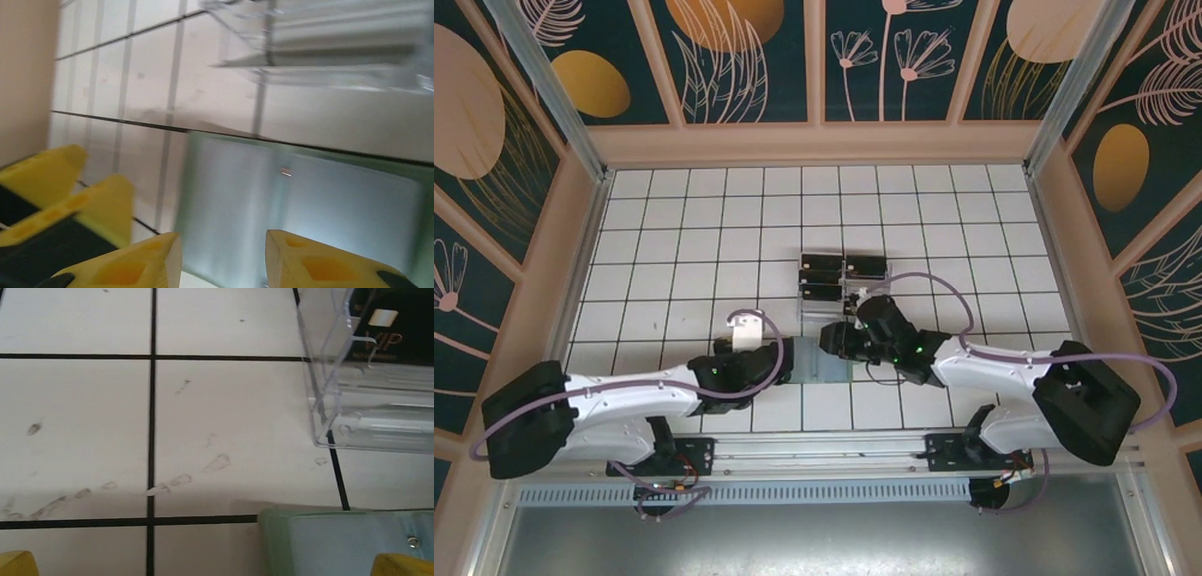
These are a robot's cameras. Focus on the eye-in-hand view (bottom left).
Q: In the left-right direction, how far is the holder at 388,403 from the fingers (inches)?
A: 4.4in right.
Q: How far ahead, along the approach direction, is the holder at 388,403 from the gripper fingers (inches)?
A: 5.0in.
